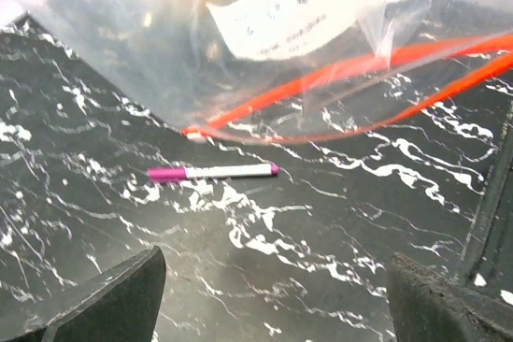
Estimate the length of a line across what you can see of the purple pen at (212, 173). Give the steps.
Physical span ≈ 14.2 cm
Edges: (149, 176), (278, 170)
Apparent span = √((278 − 149)² + (176 − 170)²) = 129 px
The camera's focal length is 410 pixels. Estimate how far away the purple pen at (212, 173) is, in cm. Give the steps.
Depth = focal length × physical span / apparent span = 410 × 14.2 / 129 = 45.1 cm
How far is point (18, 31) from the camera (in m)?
0.594
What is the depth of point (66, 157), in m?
0.463
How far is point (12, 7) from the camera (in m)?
0.611
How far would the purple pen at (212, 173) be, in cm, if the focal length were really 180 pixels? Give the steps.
Depth = focal length × physical span / apparent span = 180 × 14.2 / 129 = 19.8 cm
